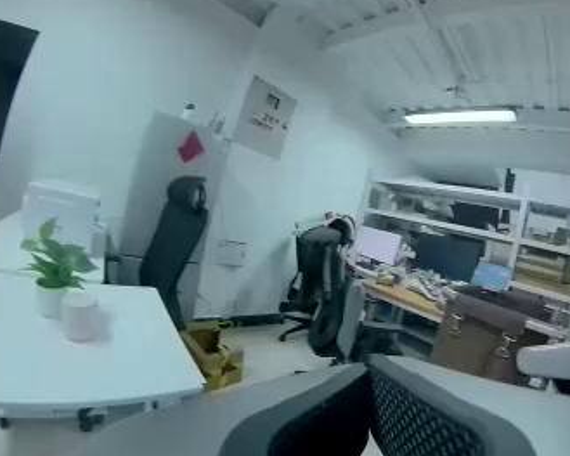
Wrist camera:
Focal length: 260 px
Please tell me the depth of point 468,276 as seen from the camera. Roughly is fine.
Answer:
Point 468,276 lies at roughly 1.84 metres from the camera.
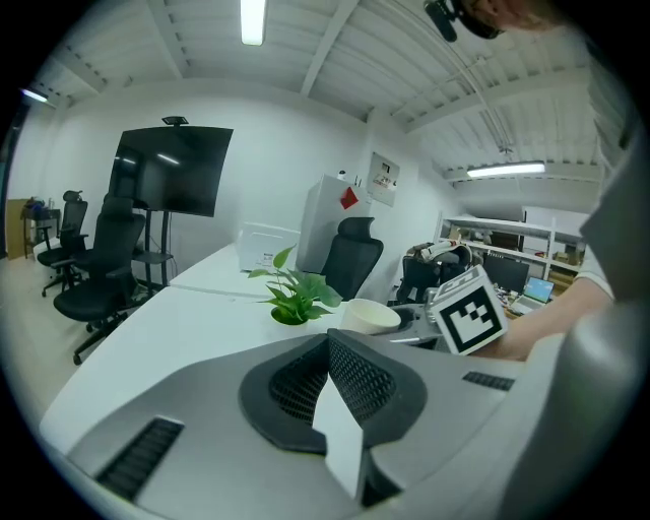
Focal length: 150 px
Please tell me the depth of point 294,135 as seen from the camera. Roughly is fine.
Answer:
Point 294,135 lies at roughly 1.49 metres from the camera.
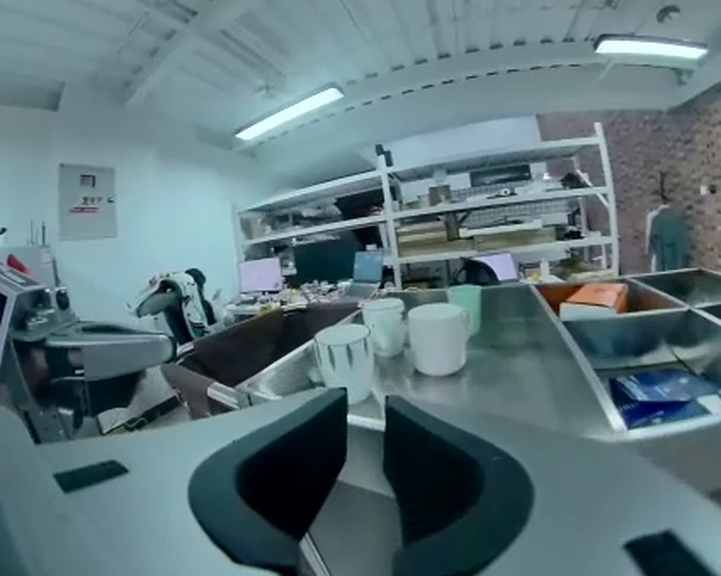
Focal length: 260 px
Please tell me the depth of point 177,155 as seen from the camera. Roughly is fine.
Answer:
Point 177,155 lies at roughly 2.21 metres from the camera.
